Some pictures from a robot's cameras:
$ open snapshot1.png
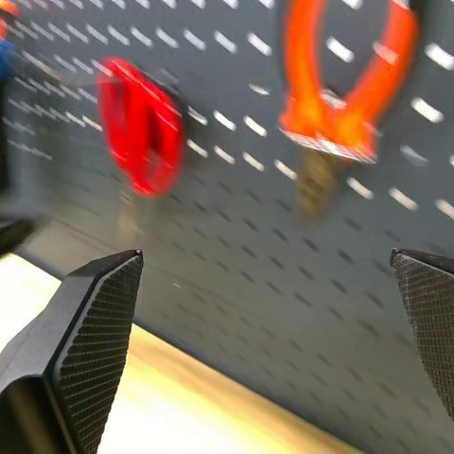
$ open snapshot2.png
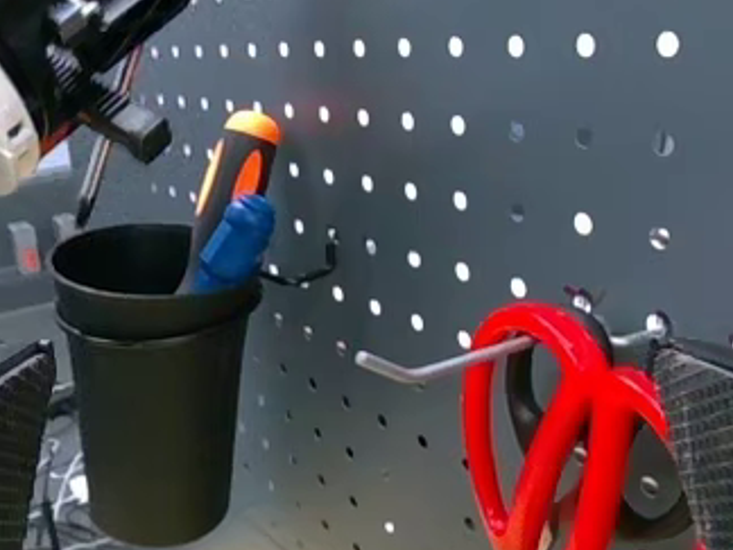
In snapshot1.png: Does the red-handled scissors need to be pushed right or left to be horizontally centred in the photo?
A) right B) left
A) right
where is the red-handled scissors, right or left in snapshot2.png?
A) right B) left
A) right
